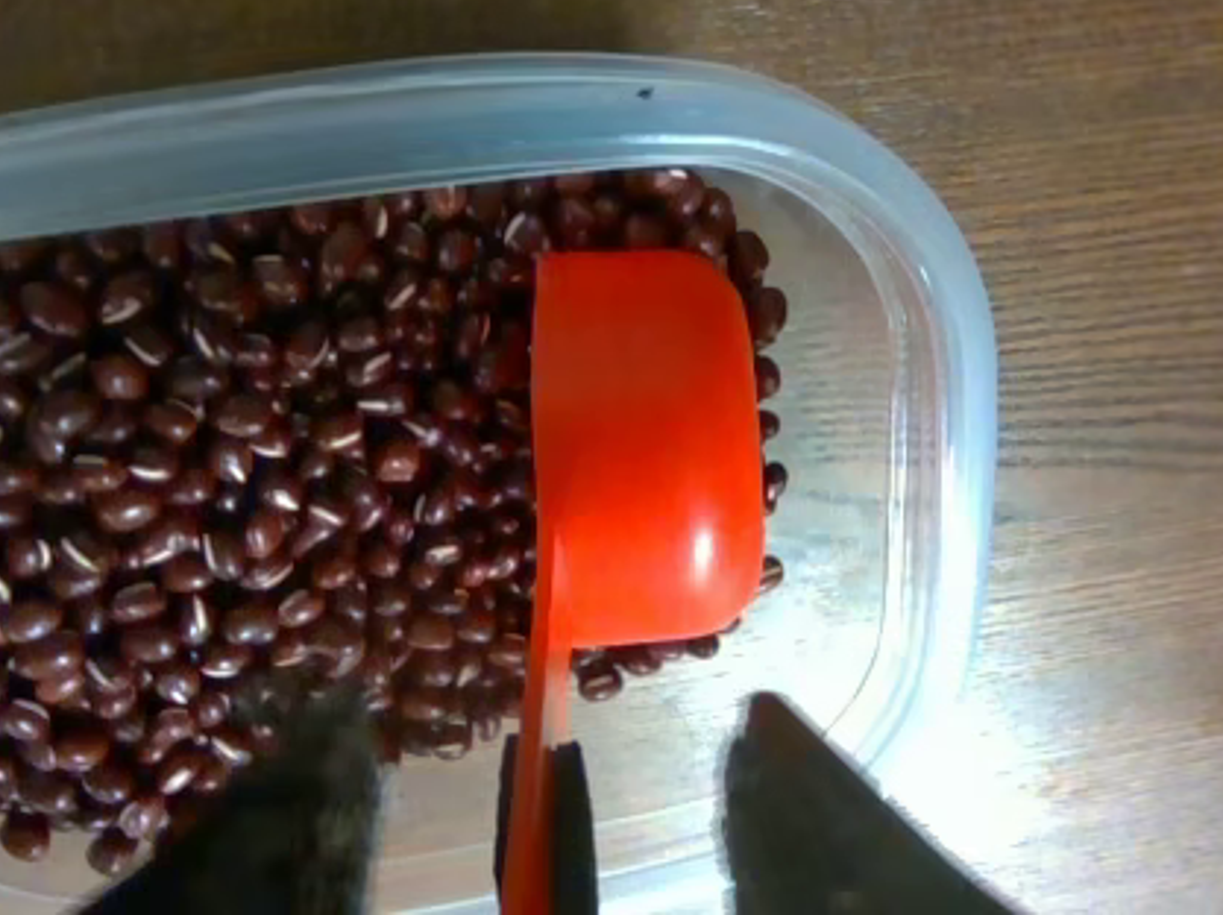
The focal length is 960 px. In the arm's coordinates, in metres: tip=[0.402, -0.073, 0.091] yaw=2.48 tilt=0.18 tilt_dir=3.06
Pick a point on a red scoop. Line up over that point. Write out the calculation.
Red scoop: pixel (643, 458)
Spot straight below the gripper: (490, 400)
Offset right in the image ≈ 0.015 m
Offset up in the image ≈ 0.017 m (measured in the arm's xy plane; from this camera angle, the point appears below the landing spot)
Image right, in the arm's axes = (cos(yaw), sin(yaw)) = (cos(2.48), sin(2.48)) = (-0.789, 0.614)
Image up, in the arm's axes = (-sin(yaw), cos(yaw)) = (-0.614, -0.789)
Move = offset right × image right + offset up × image up = 0.015 × (-0.789, 0.614) + 0.017 × (-0.614, -0.789) = (-0.022, -0.004) m
New position = tip + move = (0.402, -0.073) + (-0.022, -0.004) = (0.380, -0.077) m
Distance to move = √((-0.022)² + (-0.004)²) = 0.022 m
Lined up to begin with (within 0.02 m)? 0.022 ≥ 0.02, so no
